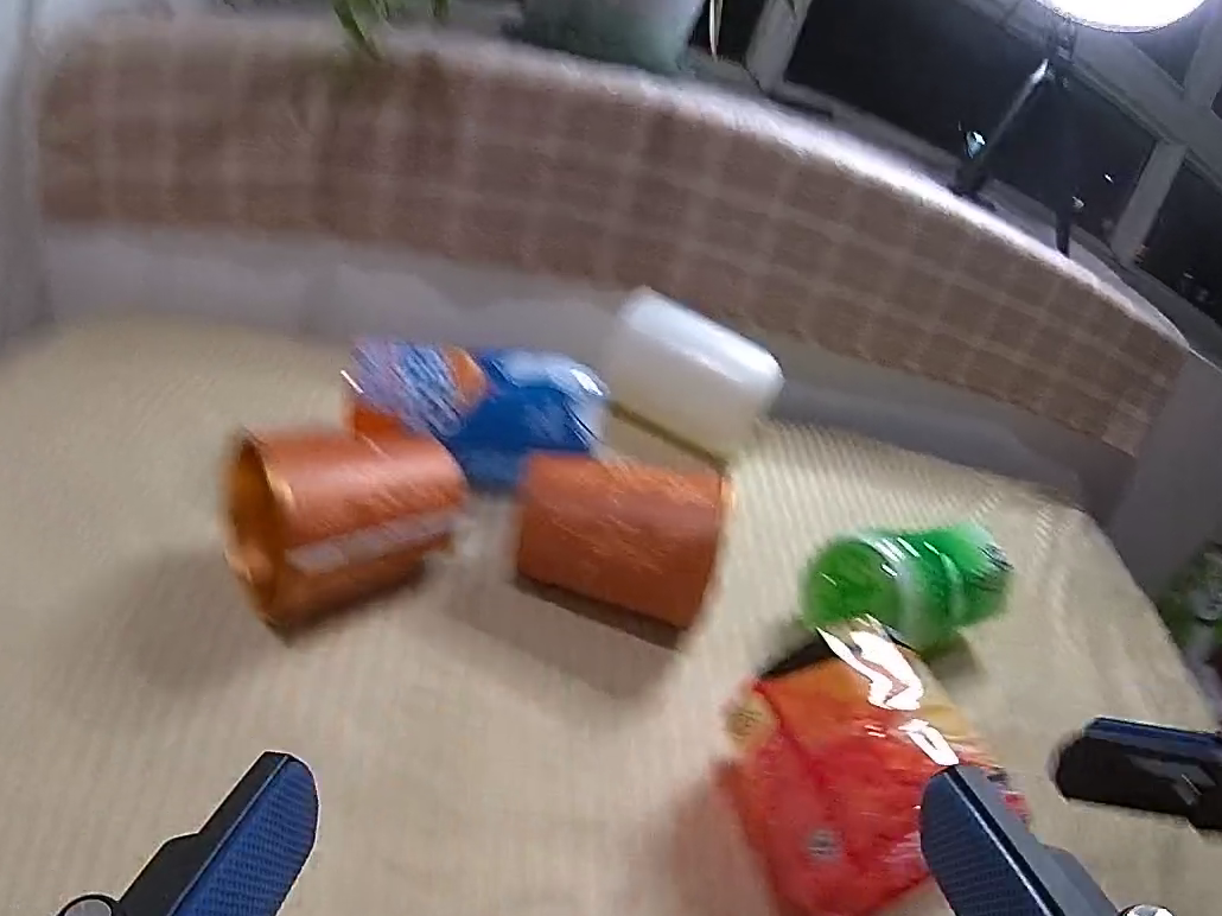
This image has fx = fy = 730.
[request] Quick one: is the white cylinder under 40 millimetres wide? Write 1 for yes and 0 for no.
[reply] 0
[request] What's the biggest dimension of the white cylinder? Spell it out.
[reply] ninety-nine millimetres
[request] What depth does the camera see the white cylinder at? Spell it out.
[reply] four hundred six millimetres
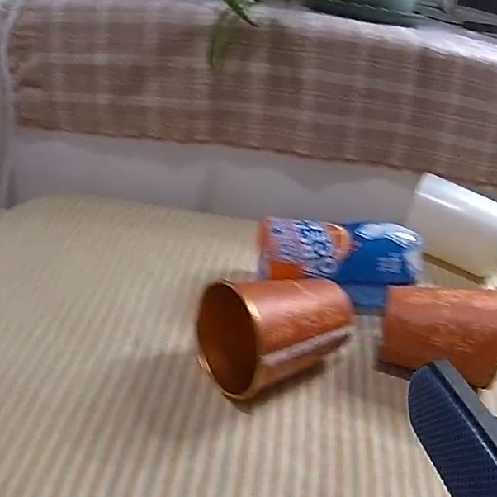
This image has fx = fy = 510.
[request] Quick one: is the cup at 257,329 under 100 millimetres wide? Write 1 for yes and 0 for no.
[reply] 1
[request] What's the biggest dimension of the cup at 257,329? Spell it out.
[reply] ninety-seven millimetres
[request] What depth does the camera see the cup at 257,329 at? Spell it out.
[reply] two hundred sixty-eight millimetres
